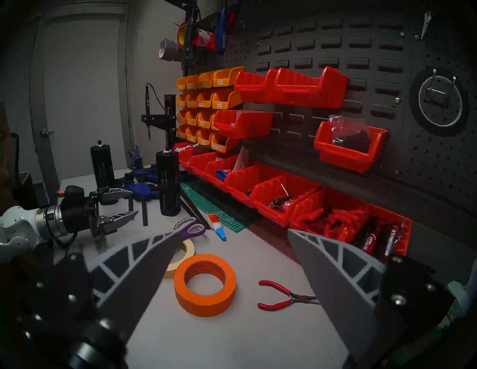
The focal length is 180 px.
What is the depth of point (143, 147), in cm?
206.0
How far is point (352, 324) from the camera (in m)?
0.057
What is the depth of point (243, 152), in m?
0.560
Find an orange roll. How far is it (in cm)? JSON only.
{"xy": [205, 296], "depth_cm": 28.8}
